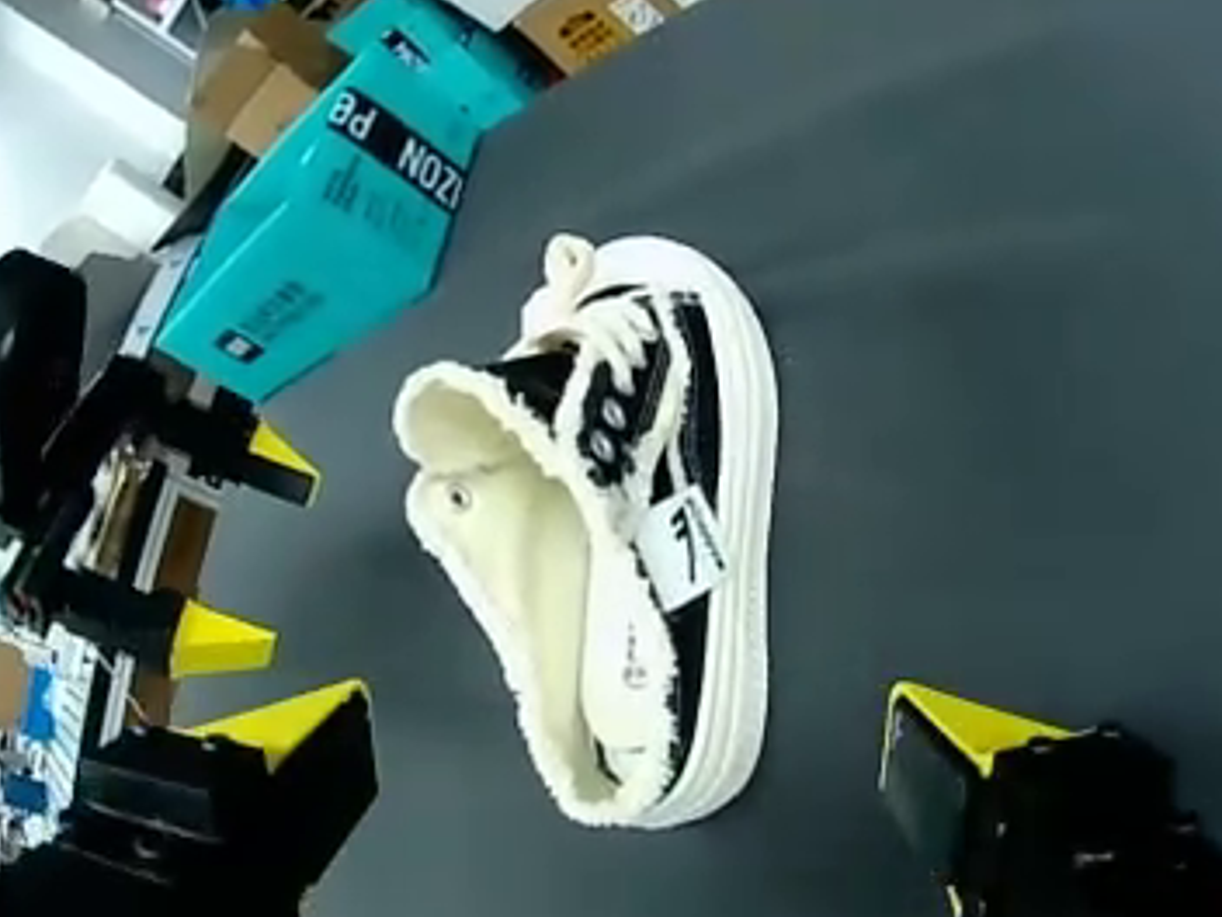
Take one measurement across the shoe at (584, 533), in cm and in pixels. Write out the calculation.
Real size ~ 13.0 cm
Edges: (418, 533), (765, 533)
Size in the image = 765 - 418 = 347 px
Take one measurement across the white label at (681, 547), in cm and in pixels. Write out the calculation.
Real size ~ 3.5 cm
Edges: (660, 501), (704, 596)
Size in the image = sqrt((704 - 660)**2 + (596 - 501)**2) = 105 px
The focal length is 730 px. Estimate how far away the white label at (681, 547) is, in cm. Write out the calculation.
Depth = focal length * real size / size in the image = 730 * 3.5 / 105 = 24.3 cm
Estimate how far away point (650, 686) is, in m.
0.223
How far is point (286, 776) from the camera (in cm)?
7.6
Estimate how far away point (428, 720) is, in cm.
36.0
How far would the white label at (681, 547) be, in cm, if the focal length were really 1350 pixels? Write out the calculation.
Depth = focal length * real size / size in the image = 1350 * 3.5 / 105 = 45.0 cm
